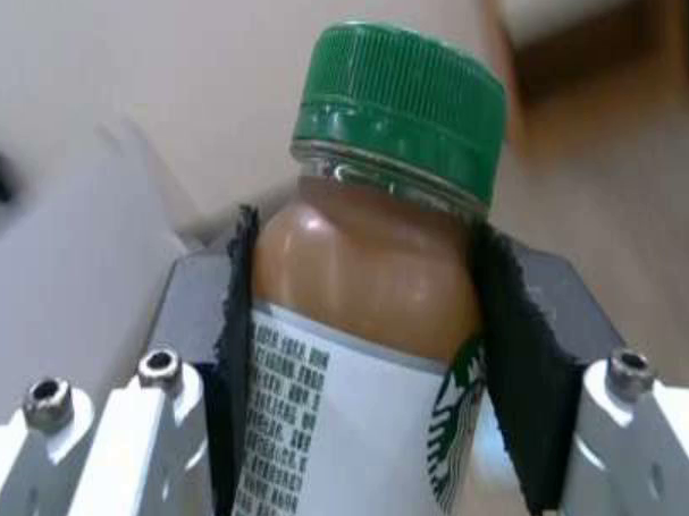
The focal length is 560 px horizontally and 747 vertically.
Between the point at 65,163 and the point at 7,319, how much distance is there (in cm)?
78.8

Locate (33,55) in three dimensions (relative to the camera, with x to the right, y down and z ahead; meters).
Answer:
(-0.991, -0.486, 1.697)

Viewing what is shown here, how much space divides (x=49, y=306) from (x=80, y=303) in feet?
0.362

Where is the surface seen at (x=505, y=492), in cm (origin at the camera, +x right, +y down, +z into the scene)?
(20.1, 22.2, 70.7)

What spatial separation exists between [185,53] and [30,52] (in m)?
0.505

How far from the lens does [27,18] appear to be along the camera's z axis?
5.425 ft

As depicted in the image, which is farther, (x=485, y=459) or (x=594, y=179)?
(x=594, y=179)

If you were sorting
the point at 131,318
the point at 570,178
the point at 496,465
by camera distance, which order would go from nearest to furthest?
the point at 496,465, the point at 570,178, the point at 131,318

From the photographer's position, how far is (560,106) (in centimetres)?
135.7

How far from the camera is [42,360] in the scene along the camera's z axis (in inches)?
48.37

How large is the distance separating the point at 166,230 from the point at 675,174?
4.681ft

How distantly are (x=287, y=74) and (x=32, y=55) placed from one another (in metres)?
0.819

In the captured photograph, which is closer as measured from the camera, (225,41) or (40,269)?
(40,269)

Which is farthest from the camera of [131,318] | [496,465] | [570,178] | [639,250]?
[131,318]

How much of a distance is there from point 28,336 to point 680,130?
55.04 inches

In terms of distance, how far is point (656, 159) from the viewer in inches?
41.92

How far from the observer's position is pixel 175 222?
184.6 cm

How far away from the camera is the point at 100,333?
4.754 feet

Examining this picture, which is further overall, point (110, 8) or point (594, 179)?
point (110, 8)

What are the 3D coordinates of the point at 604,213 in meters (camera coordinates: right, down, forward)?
(0.463, -0.060, 1.015)

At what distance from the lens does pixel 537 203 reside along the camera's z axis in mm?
1122

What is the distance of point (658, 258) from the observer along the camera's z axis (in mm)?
888

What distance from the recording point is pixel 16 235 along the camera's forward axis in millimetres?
1238
